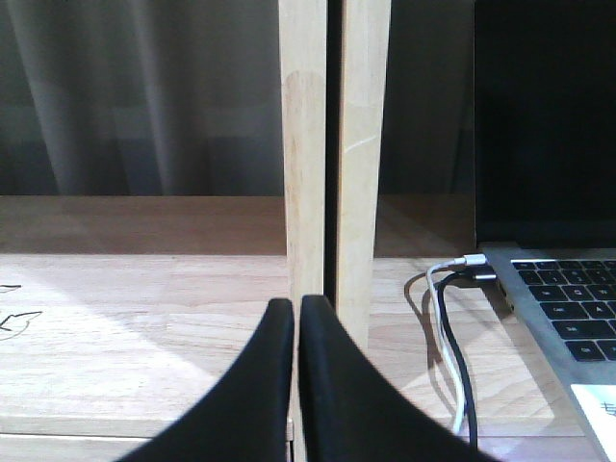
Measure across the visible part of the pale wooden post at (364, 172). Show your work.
True span ≈ 1.7 cm
Edge pixels: (340, 171), (378, 174)
Span in pixels = √((378 - 340)² + (174 - 171)²) = 38 px
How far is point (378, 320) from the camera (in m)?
0.36
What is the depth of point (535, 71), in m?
0.41
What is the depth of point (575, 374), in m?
0.29
